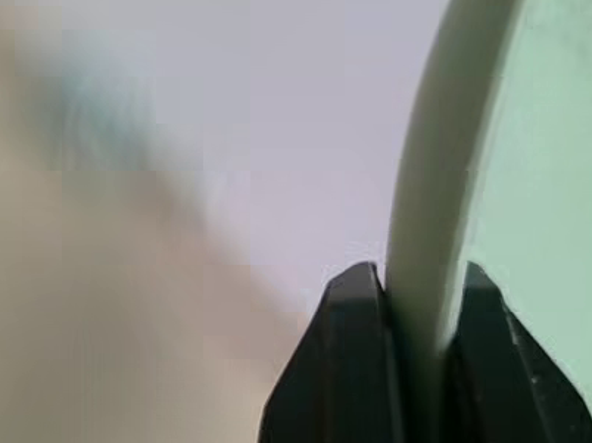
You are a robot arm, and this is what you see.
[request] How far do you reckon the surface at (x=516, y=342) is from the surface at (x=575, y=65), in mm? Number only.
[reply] 111
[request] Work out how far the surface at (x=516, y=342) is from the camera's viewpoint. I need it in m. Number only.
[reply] 0.068
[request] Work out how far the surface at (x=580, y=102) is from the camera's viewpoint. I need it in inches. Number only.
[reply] 6.2
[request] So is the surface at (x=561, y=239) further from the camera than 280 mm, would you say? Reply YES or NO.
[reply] NO
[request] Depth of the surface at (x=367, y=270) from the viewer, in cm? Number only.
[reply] 8.6
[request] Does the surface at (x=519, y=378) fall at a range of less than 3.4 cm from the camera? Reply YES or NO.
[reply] NO
